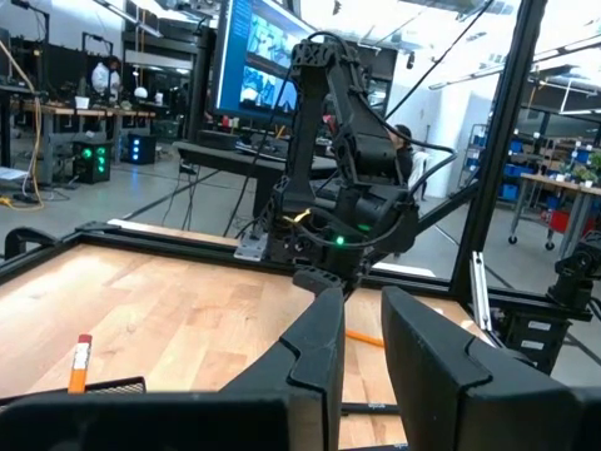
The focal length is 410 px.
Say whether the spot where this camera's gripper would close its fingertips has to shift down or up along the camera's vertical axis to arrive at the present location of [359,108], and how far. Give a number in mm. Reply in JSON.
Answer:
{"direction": "up", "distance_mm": 182}

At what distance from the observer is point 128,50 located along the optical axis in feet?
17.036

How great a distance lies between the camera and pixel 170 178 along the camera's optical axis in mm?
5353

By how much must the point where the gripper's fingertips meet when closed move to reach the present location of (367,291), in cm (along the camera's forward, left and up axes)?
(64.8, -11.1, -10.3)

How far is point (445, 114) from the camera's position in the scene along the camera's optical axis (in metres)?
4.916

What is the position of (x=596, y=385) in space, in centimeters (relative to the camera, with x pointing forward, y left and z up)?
(216.0, -166.3, -89.7)

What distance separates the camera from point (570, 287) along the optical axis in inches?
30.65

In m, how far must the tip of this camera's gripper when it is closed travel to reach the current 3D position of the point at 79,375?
0.196

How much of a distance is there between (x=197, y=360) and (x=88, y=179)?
4736 millimetres

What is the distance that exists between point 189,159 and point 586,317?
47.71 inches

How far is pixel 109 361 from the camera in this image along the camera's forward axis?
44.3 centimetres

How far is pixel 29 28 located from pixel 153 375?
516.2 centimetres

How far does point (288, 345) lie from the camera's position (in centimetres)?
7.2

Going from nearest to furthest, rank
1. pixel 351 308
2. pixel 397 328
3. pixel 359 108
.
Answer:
1. pixel 397 328
2. pixel 359 108
3. pixel 351 308

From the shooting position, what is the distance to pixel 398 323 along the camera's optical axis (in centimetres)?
8.4

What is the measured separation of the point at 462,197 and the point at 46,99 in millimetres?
4220

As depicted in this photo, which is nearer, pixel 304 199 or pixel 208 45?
pixel 304 199

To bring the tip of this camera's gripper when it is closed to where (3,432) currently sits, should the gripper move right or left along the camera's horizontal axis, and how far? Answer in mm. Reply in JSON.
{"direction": "left", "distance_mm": 42}

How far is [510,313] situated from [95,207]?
3770mm

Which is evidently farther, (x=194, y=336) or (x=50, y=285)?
(x=50, y=285)

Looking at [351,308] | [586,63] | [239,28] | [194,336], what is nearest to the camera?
[194,336]

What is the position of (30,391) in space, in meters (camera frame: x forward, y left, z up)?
(0.385, 0.251, -0.155)

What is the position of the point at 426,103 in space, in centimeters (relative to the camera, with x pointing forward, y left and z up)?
(498.4, -157.2, 152.2)

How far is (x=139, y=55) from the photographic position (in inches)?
203.96

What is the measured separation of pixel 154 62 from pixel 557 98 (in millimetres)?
5144

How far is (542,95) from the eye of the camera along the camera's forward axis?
5003mm

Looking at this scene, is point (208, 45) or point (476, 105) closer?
point (208, 45)
